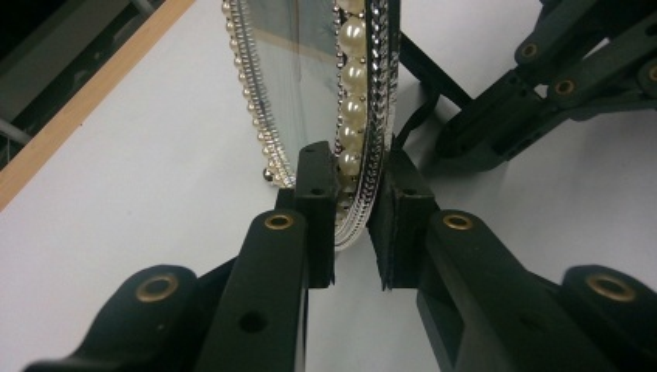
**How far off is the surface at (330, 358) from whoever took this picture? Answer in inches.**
~5.7 inches.

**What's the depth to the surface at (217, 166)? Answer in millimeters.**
~225 millimeters.

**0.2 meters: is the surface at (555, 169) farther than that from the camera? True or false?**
False.

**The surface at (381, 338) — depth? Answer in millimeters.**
~144 millimeters.

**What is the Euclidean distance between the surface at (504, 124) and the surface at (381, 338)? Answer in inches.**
~3.9 inches.

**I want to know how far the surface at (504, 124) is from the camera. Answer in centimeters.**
~12.6 centimeters.

